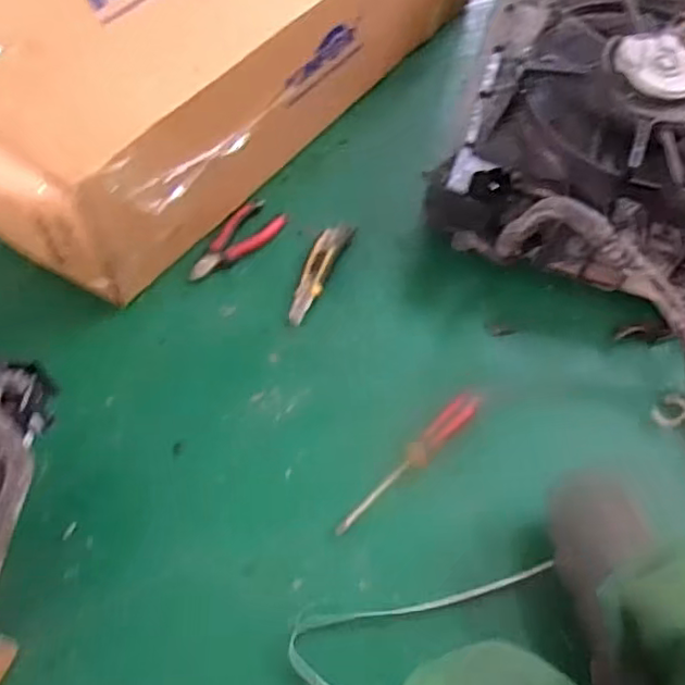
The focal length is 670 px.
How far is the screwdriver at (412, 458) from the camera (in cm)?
76.1
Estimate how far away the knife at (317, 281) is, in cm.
88.9
